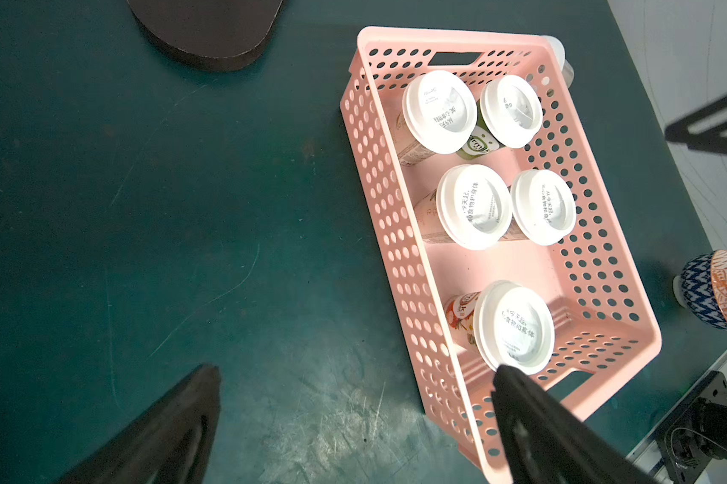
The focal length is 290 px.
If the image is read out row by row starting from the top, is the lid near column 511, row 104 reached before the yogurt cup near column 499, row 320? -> Yes.
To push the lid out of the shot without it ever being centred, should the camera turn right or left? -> Left.
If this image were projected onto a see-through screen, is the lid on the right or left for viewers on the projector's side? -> Right.
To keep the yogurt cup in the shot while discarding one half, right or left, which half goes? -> Left.
